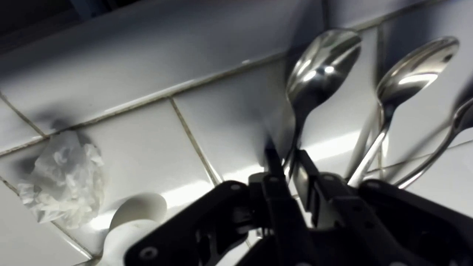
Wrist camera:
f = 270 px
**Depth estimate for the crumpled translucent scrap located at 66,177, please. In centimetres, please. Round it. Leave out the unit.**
13

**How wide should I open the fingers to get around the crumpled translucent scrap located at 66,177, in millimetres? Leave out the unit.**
44

